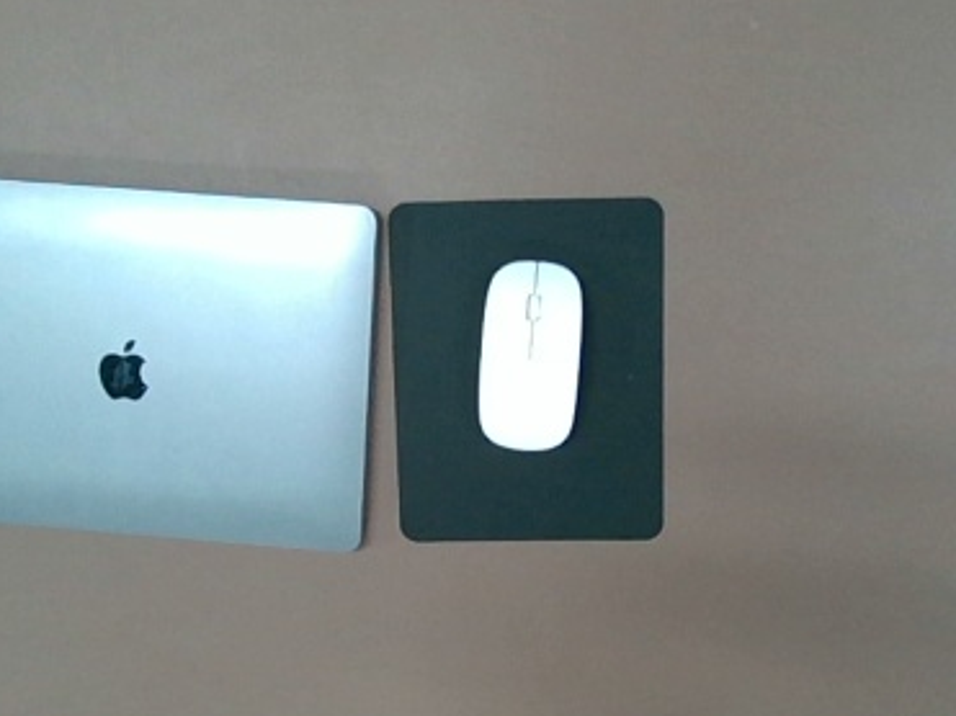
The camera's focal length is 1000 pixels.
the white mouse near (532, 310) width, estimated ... 2.2 inches.
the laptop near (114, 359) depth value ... 23.9 inches.
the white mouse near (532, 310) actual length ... 4.5 inches.
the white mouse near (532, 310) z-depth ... 23.2 inches.
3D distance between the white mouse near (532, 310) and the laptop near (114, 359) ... 10.1 inches.
